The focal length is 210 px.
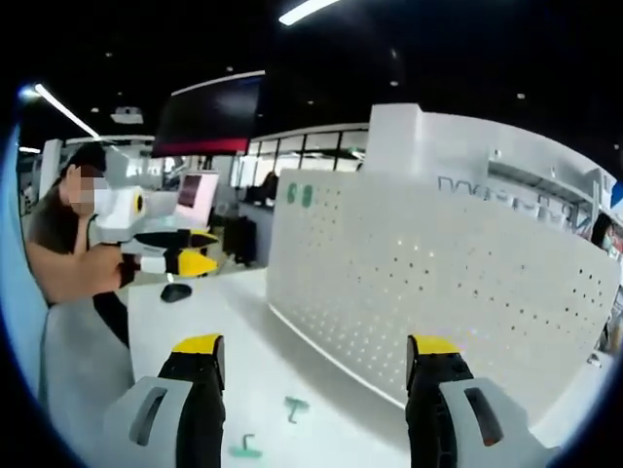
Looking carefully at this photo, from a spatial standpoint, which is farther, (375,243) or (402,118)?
(402,118)

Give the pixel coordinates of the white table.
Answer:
(195, 312)

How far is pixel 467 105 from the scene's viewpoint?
1553 millimetres

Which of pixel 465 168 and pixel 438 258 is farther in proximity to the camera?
pixel 465 168

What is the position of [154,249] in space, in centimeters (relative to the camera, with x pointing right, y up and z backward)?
(-19.6, -0.9, -19.7)

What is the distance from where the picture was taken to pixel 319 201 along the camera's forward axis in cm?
38.5

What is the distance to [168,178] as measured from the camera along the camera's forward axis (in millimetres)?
3619

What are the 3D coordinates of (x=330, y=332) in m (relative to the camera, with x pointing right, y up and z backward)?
(0.031, -0.182, -0.384)

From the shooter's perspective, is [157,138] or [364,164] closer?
[157,138]

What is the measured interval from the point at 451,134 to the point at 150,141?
5.80m

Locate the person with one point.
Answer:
(58,258)

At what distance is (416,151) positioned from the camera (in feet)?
7.45

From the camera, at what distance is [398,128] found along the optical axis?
2311 mm

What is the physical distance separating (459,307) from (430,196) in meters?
0.15

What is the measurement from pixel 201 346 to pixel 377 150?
2.96 metres

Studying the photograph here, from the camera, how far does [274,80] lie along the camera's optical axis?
8.127 feet

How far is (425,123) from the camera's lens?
2205 millimetres

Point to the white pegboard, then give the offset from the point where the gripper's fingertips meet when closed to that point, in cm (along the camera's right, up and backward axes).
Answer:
[438,273], offset (15.3, 1.3, -11.0)

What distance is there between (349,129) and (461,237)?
4088 millimetres

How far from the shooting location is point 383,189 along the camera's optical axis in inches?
11.43
